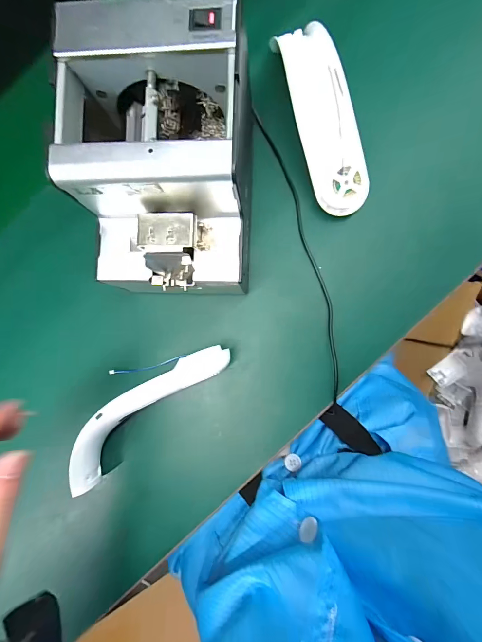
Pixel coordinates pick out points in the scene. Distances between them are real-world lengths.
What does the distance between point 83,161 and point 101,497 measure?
1.160 ft

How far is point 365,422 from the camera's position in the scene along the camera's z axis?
0.398 meters

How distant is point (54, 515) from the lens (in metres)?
0.355

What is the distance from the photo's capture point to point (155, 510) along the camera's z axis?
377 millimetres

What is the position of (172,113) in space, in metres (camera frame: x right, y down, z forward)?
(-0.057, -0.172, 0.266)

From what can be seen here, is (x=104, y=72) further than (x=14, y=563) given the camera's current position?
No

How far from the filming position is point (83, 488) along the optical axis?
318mm

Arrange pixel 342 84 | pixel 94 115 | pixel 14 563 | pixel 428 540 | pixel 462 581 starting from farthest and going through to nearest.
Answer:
pixel 14 563, pixel 342 84, pixel 94 115, pixel 428 540, pixel 462 581

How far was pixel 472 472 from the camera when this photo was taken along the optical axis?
72.5 cm

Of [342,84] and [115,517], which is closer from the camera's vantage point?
[342,84]

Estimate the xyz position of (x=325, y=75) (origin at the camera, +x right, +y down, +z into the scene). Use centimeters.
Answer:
(7.8, -22.6, 29.5)

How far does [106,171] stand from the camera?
0.220m

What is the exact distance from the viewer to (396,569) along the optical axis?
0.658 ft

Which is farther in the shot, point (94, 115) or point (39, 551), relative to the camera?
point (39, 551)

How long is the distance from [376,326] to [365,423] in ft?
0.406

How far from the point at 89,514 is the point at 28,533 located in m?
0.062

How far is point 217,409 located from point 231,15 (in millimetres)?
326

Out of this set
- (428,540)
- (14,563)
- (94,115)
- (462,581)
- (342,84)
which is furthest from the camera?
(14,563)

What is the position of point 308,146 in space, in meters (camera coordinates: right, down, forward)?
(0.064, -0.165, 0.304)

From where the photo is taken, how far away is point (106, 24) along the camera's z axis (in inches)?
8.29

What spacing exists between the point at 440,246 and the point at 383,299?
0.285ft

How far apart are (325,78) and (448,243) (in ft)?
0.670

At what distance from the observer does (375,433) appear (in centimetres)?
38.3
